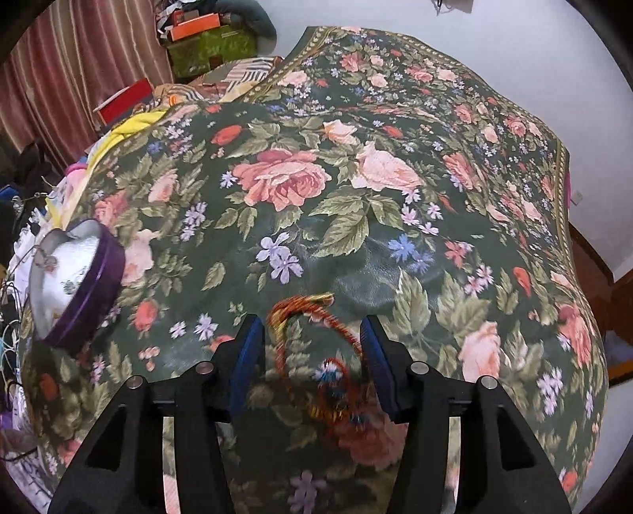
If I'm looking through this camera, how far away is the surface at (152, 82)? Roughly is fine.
About 103cm
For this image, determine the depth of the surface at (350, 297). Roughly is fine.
About 12cm
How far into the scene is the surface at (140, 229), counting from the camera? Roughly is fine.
About 16cm
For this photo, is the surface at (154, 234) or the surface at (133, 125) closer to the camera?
The surface at (154, 234)
